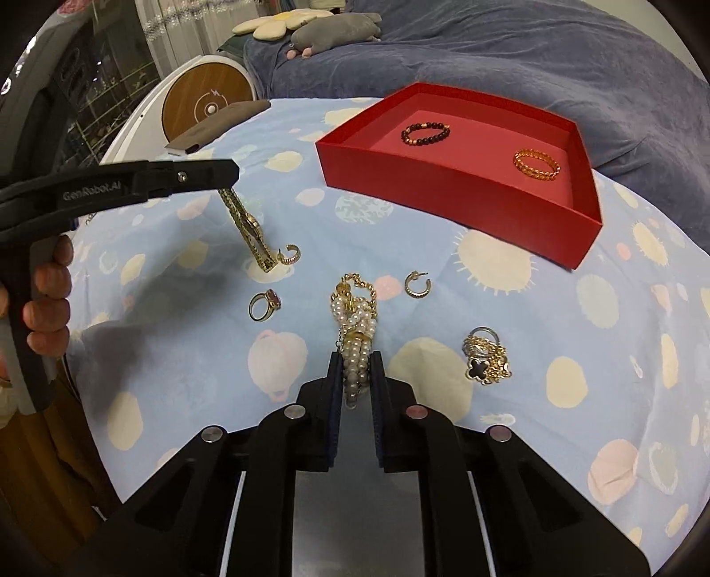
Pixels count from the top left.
the spot at x=373, y=168 depth value: 20.7 cm
the spot at x=316, y=443 ↔ the spot at x=373, y=168 distance: 19.9 cm
depth to the spot at x=422, y=329: 16.0 cm
greater camera distance (the spot at x=316, y=443, the spot at x=136, y=209): the spot at x=136, y=209
nearer to lens (the spot at x=419, y=118 / the spot at x=385, y=459): the spot at x=385, y=459
